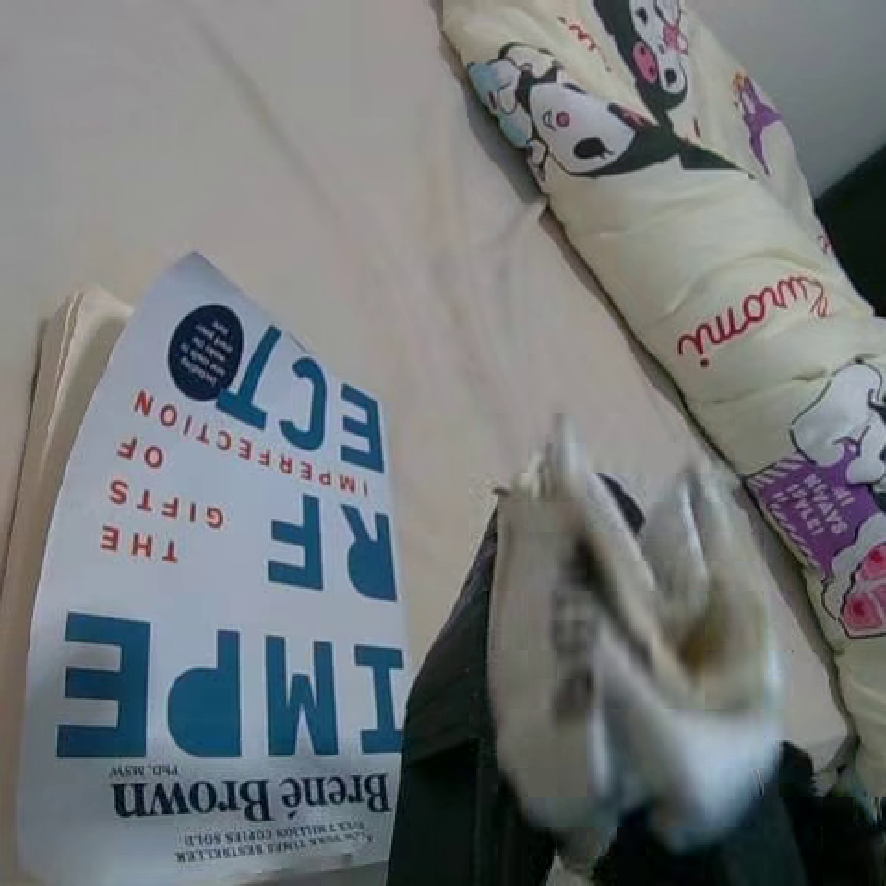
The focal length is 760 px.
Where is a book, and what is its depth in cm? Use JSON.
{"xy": [220, 611], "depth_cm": 24.7}
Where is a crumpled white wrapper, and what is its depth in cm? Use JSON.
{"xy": [617, 663], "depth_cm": 6.5}
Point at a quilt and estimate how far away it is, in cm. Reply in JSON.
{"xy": [766, 316], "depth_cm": 57.0}
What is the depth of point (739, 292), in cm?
56.8
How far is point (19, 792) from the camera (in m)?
0.186
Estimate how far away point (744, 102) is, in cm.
94.2
